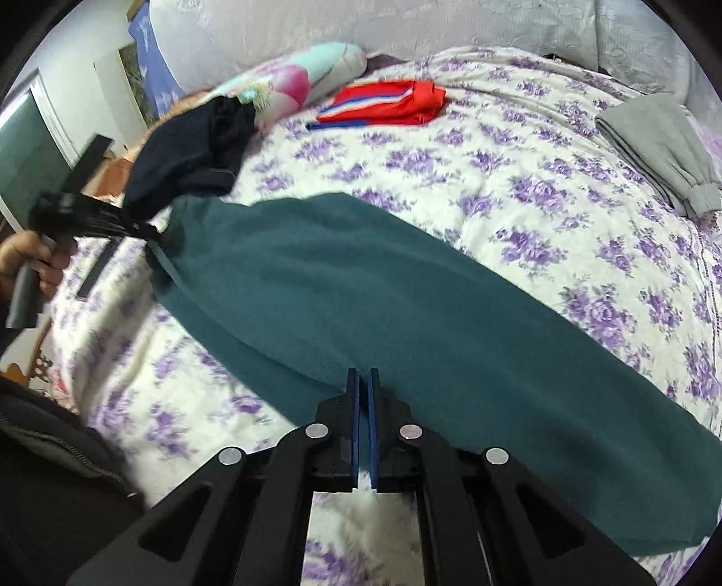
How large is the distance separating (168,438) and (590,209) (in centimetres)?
45.7

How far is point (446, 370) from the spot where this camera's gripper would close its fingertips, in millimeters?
57

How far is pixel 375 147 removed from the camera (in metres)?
0.338

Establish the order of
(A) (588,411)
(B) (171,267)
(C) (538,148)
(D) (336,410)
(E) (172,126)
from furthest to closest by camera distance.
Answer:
(E) (172,126) → (C) (538,148) → (B) (171,267) → (A) (588,411) → (D) (336,410)

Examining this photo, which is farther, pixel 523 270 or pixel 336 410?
pixel 523 270

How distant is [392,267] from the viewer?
20.3 cm

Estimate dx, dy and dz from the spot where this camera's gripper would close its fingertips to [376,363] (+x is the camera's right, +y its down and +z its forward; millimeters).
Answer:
(8, -2, 39)

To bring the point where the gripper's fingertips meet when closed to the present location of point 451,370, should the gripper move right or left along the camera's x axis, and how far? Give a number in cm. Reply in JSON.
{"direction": "right", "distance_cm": 5.2}

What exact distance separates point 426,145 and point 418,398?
0.320m

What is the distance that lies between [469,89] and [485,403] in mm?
566

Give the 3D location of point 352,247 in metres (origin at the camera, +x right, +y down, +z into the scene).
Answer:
(-0.008, -0.047, 0.219)

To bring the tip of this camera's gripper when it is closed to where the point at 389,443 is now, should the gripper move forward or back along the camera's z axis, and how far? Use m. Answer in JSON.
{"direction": "back", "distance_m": 0.052}

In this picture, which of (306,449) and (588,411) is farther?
(588,411)

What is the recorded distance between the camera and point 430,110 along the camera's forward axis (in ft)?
1.223

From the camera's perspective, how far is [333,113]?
43.5 cm

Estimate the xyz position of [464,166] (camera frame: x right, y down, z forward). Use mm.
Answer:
(121, -165, 282)

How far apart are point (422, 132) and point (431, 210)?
19.7cm

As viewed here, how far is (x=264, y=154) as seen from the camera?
400mm

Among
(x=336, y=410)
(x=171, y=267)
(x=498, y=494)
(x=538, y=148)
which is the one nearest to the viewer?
(x=498, y=494)

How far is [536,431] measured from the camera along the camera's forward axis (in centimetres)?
12.6

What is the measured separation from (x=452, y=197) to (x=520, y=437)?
0.222m

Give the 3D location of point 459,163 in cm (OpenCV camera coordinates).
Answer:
(11.6, -17.0, 28.5)

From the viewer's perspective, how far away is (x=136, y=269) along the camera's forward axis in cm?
29.3

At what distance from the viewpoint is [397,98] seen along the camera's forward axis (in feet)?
1.323

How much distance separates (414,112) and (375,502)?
49.8 centimetres

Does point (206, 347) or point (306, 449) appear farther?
point (206, 347)

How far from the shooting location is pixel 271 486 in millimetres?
54
